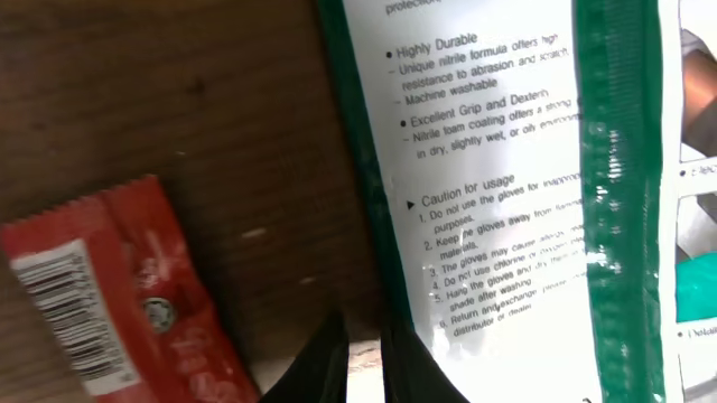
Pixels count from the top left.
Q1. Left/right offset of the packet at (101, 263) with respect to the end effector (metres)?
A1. 0.053m left.

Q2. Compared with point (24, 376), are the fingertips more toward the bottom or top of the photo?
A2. Top.

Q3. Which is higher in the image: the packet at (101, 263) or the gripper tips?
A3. The packet at (101, 263).

